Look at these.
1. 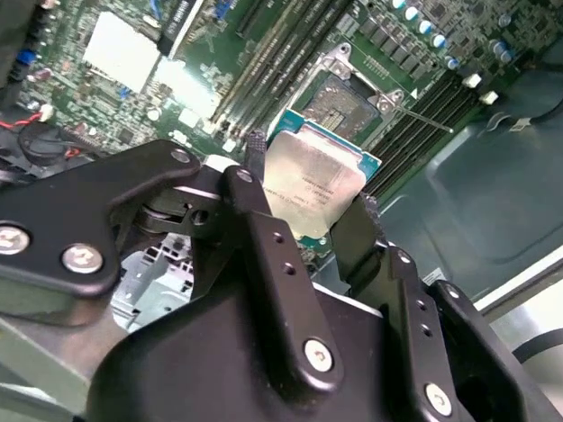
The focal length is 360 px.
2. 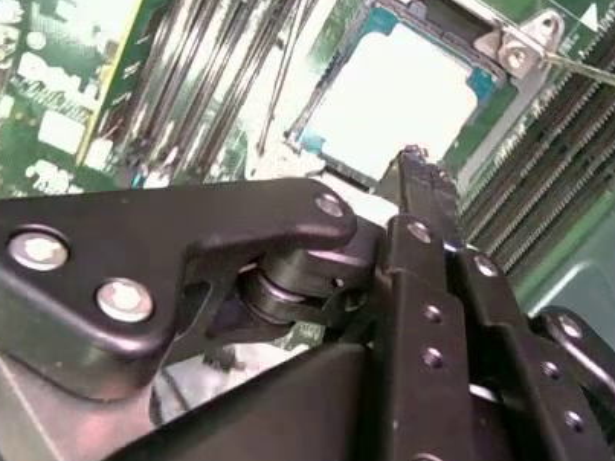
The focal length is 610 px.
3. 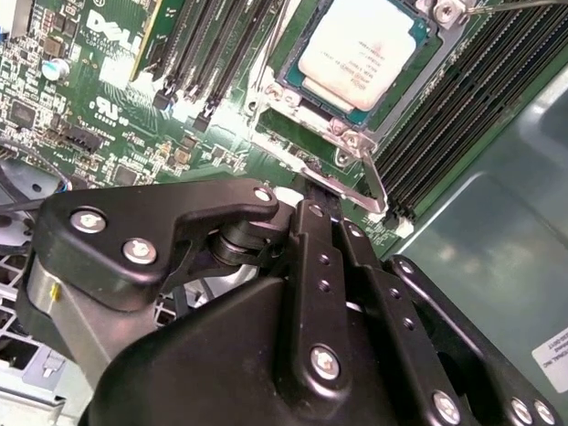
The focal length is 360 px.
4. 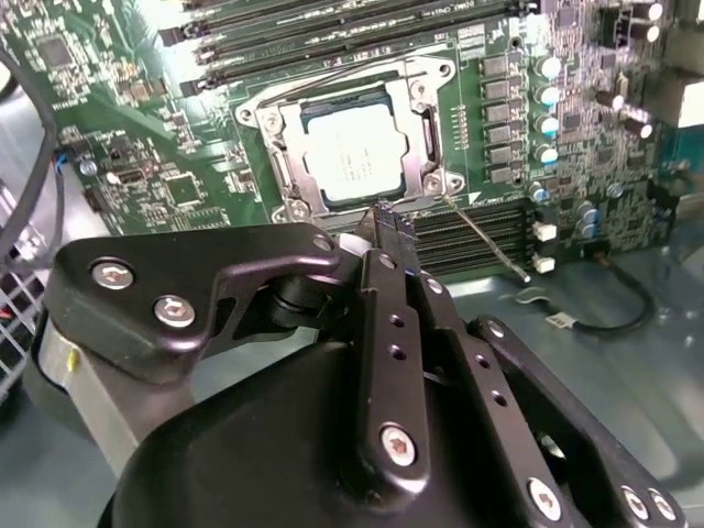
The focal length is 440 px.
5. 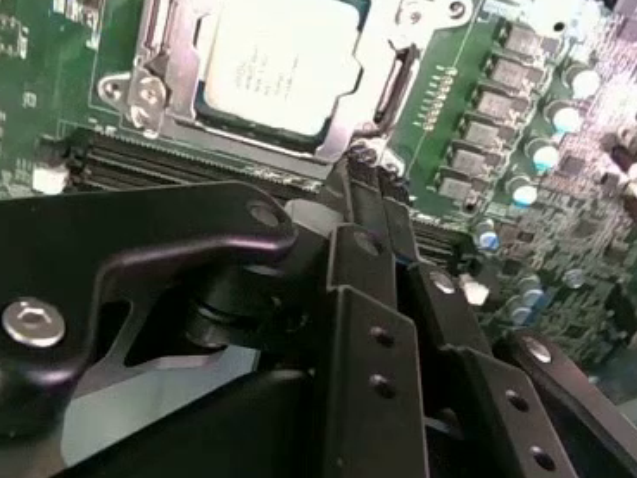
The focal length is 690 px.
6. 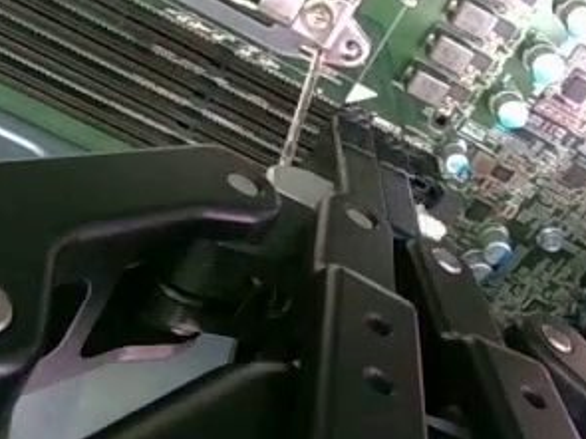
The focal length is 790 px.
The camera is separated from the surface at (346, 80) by 212mm.
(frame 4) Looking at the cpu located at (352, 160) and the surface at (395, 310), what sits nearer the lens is the surface at (395, 310).
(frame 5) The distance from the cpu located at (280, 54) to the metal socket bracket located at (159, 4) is 37mm.
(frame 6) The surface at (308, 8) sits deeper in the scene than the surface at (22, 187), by 108mm.
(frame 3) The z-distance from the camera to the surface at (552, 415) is 81mm.
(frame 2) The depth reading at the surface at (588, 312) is 205mm.
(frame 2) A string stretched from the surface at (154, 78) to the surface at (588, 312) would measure 167mm.
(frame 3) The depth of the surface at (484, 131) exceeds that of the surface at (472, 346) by 95mm.
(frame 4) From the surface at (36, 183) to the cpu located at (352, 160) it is 139mm.
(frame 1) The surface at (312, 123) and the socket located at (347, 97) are 156mm apart.
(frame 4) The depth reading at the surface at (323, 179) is 216mm.
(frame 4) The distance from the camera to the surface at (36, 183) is 187mm.
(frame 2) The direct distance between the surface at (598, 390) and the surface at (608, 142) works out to 125mm.
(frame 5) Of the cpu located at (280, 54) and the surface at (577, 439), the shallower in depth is the surface at (577, 439).
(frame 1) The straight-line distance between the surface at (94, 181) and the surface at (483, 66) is 287mm.
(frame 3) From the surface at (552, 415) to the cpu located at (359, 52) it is 146mm.
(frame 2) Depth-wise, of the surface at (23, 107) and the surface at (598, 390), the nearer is the surface at (598, 390).
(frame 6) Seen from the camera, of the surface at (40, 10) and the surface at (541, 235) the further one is the surface at (541, 235).
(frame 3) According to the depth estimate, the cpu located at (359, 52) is 163mm from the camera.
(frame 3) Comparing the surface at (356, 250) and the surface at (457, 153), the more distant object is the surface at (457, 153).
